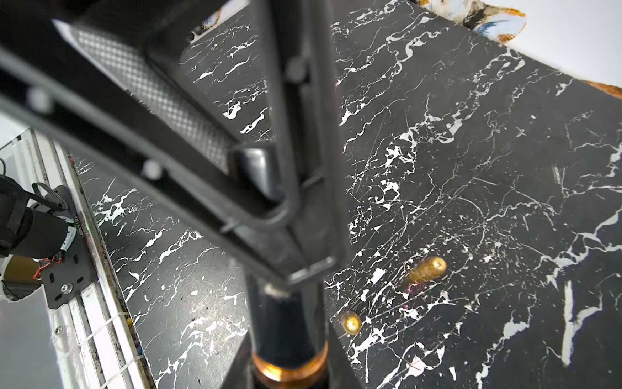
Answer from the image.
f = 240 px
(1) Could you estimate how far the surface at (540, 14) is from the camera (inches)? Reply in plain English.
Solution: The surface at (540, 14) is at a depth of 15.6 in.
(2) Roughly how far is the surface at (336, 294) from the surface at (444, 302) in the actual scene (inches)? Reply in plain English.
Solution: As the crow flies, the surface at (336, 294) to the surface at (444, 302) is 4.8 in.
(3) The surface at (518, 232) is how far from the camera (inches)? Reply in plain English.
Solution: From the lens, the surface at (518, 232) is about 12.3 in away.
(4) Say the depth of the surface at (562, 326). Use inches. Reply in plain English.
Solution: The surface at (562, 326) has a depth from the camera of 10.7 in.
(5) quick q: the surface at (336, 294) farther from cam than the surface at (532, 145)? (yes/no)
Solution: no
